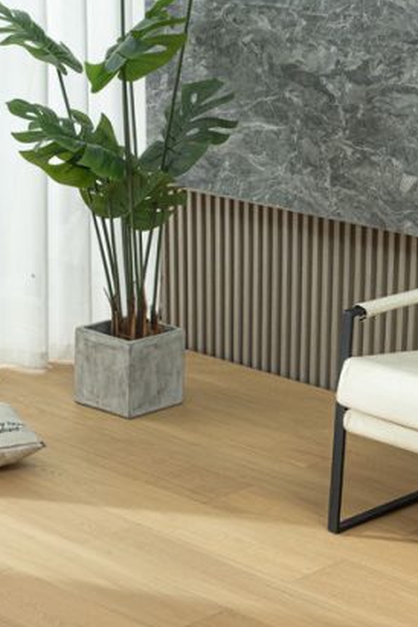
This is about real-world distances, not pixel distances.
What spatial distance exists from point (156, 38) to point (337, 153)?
666 mm

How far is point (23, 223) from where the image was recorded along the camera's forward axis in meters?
4.60

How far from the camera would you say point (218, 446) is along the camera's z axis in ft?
13.4

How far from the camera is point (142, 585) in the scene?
317cm

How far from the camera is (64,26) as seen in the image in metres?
4.65

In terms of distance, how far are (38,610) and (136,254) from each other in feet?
5.09

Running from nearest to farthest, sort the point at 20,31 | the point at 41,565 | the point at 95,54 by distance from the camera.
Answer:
the point at 41,565 < the point at 20,31 < the point at 95,54

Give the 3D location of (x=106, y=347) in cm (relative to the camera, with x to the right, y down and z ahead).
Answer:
(-30, 10, 431)

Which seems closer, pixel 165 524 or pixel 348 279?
pixel 165 524

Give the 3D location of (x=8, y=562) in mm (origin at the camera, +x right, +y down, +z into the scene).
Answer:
(-449, 555, 3273)

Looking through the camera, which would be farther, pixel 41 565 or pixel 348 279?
pixel 348 279

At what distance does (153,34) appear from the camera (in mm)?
4667

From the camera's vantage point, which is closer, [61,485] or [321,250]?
[61,485]

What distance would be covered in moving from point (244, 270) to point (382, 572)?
1.75 metres

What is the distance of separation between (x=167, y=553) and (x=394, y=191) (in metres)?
1.40

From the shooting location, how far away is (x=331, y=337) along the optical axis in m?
4.60

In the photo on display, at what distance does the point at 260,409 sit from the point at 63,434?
0.62 meters

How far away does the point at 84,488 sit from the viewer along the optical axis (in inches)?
147

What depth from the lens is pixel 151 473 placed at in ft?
12.6

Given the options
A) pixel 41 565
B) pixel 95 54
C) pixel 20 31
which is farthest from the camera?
pixel 95 54

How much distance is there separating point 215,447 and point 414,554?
87 cm

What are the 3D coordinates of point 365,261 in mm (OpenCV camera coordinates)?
(473, -156, 4462)

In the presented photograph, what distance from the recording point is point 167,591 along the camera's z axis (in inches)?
124
